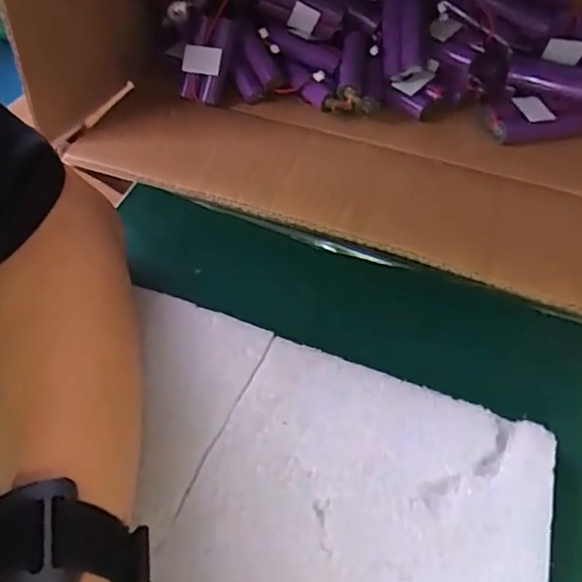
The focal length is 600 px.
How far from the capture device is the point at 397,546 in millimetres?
267

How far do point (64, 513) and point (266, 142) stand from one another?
12.31 inches

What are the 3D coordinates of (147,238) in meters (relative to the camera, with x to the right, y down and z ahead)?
(-0.092, -0.033, 0.374)

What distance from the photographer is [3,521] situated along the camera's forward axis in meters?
0.199

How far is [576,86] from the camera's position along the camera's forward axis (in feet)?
1.518

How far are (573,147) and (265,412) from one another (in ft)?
1.050

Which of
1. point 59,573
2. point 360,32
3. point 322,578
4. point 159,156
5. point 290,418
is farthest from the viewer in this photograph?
point 360,32

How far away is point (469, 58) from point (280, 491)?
352 millimetres

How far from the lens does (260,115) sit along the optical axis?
0.463 m

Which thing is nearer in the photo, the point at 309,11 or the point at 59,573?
the point at 59,573

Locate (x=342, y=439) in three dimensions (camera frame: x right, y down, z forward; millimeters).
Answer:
(23, 69, 293)

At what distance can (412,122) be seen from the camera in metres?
0.465

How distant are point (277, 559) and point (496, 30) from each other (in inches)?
16.20

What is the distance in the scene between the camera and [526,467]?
0.961 feet

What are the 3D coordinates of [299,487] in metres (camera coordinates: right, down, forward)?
(0.002, 0.086, 0.276)

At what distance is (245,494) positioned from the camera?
270 mm

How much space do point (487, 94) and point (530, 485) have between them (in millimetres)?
304

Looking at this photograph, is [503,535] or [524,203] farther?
[524,203]

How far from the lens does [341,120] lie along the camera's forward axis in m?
0.457

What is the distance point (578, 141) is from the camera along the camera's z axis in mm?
461

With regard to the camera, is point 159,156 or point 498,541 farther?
point 159,156

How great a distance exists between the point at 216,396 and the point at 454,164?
25.6 centimetres

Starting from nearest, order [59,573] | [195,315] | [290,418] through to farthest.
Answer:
1. [59,573]
2. [290,418]
3. [195,315]
